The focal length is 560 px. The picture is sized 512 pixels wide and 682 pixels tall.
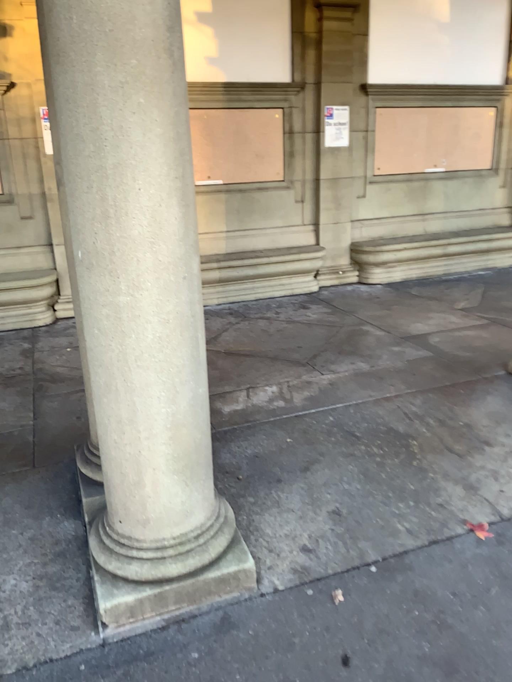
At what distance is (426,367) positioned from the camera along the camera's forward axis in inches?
162

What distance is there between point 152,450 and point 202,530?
1.35 feet

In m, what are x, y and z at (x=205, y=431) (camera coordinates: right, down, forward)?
(-0.18, 0.35, 2.04)

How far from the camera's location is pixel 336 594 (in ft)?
6.87

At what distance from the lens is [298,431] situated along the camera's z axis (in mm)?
3283

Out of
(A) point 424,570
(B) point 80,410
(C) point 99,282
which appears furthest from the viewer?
(B) point 80,410

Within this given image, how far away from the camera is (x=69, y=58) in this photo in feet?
5.22

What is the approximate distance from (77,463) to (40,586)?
0.64m

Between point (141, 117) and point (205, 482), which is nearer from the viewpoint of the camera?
point (141, 117)

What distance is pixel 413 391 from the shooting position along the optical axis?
374cm

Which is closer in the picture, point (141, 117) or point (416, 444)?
point (141, 117)

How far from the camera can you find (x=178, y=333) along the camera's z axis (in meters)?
1.87

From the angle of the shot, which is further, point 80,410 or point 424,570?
point 80,410

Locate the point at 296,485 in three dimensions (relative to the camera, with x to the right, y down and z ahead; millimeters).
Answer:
(202, 743, 2766)

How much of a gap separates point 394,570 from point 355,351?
243cm

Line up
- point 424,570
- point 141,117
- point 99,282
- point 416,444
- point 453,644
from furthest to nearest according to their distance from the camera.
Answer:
1. point 416,444
2. point 424,570
3. point 453,644
4. point 99,282
5. point 141,117

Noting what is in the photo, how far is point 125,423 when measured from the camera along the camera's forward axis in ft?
6.24

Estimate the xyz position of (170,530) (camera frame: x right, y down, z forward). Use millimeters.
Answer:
(-304, 711, 2037)

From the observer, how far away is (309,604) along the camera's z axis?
205 centimetres

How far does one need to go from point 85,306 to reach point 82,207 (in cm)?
31

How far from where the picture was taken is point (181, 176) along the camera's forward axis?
1.74 metres

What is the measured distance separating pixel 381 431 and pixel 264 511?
0.99 m

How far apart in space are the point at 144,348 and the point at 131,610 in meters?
0.96
